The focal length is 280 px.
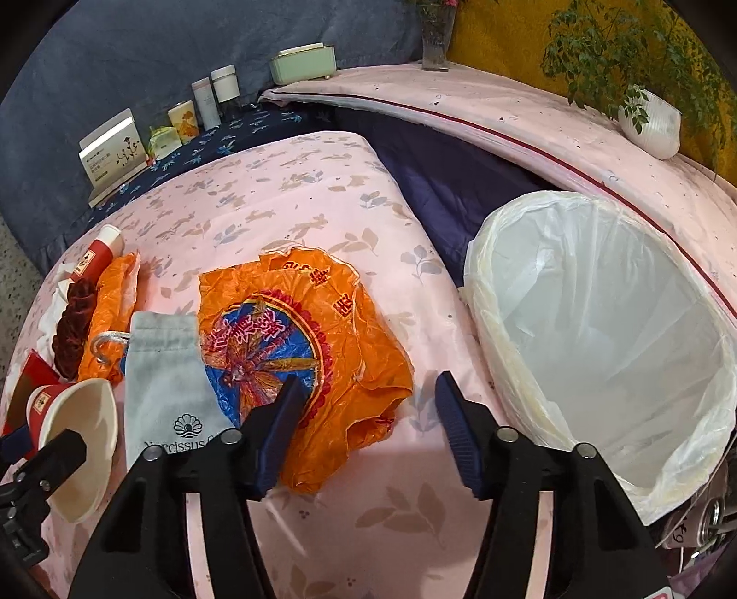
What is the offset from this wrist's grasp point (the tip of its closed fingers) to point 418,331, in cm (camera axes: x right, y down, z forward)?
(2.2, -2.6, 0.9)

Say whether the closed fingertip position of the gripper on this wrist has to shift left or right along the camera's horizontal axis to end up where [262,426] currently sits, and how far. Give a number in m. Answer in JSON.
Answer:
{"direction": "left", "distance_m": 0.034}

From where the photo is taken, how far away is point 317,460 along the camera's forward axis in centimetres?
9.1

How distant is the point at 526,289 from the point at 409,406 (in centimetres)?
20.3

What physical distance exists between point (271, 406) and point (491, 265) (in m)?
0.129

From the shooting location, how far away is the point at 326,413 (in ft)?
0.328

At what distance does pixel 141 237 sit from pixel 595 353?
21.77 inches

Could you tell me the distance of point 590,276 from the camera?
0.762 ft

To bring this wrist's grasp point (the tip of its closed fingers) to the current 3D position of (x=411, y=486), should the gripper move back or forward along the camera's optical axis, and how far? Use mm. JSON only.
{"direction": "back", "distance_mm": 32}

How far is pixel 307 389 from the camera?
105mm

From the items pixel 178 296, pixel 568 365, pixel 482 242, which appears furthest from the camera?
pixel 568 365

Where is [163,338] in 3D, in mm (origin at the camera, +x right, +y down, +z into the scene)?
(-113, 16, 126)

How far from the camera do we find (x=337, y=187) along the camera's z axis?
23.1cm

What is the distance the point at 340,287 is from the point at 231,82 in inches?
37.89

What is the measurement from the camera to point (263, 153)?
0.330m

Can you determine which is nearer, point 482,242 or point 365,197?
point 482,242

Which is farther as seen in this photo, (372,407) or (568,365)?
(568,365)

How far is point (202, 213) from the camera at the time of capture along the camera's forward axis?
0.812 ft

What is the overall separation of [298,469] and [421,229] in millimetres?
171

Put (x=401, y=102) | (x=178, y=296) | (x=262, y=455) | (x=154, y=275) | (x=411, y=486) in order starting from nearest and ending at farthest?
1. (x=262, y=455)
2. (x=411, y=486)
3. (x=178, y=296)
4. (x=154, y=275)
5. (x=401, y=102)

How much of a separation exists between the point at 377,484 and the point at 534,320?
0.283 metres

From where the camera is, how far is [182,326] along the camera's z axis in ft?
0.446

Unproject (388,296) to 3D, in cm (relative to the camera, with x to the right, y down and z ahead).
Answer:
(1.0, -0.7, 15.3)

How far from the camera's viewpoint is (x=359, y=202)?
8.35 inches

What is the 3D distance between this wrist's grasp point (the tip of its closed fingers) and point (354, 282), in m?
0.050

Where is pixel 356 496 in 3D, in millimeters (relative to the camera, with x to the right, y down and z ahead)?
(-6, 75, 97)

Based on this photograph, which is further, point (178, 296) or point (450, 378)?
point (178, 296)
